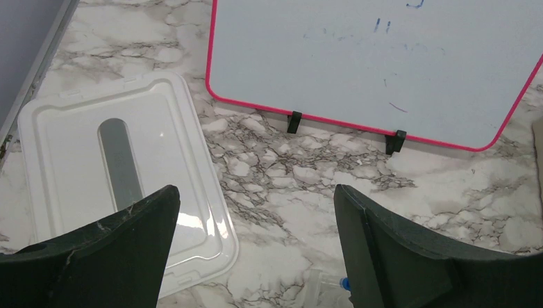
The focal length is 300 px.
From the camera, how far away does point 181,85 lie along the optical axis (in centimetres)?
42.3

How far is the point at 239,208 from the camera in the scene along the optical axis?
393 mm

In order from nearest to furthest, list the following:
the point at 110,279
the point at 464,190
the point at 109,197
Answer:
the point at 110,279
the point at 109,197
the point at 464,190

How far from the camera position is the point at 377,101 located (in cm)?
40.7

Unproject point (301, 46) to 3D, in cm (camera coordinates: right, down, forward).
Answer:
(3.7, -13.6, 38.1)

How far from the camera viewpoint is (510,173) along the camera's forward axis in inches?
18.36

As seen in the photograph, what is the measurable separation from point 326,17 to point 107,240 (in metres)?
0.358

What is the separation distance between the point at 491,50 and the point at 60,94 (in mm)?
559

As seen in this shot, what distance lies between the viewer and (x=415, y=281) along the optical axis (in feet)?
0.227

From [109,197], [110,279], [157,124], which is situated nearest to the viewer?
[110,279]

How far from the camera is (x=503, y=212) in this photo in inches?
17.41

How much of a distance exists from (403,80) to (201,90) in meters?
0.280

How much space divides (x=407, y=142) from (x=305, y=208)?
0.644ft

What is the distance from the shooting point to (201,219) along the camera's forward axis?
36.9cm

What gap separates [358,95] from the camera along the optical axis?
1.326 ft

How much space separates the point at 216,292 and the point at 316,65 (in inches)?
12.13

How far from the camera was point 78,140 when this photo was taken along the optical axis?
37.9 centimetres

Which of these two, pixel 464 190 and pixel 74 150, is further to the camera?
pixel 464 190

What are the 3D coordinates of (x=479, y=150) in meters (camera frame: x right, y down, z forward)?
(0.301, -0.005, 0.430)

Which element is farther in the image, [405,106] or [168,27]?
[168,27]

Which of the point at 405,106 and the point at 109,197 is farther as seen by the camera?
the point at 405,106

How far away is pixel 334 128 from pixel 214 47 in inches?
8.03

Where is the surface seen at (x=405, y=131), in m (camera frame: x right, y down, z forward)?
(0.187, -0.031, 0.419)
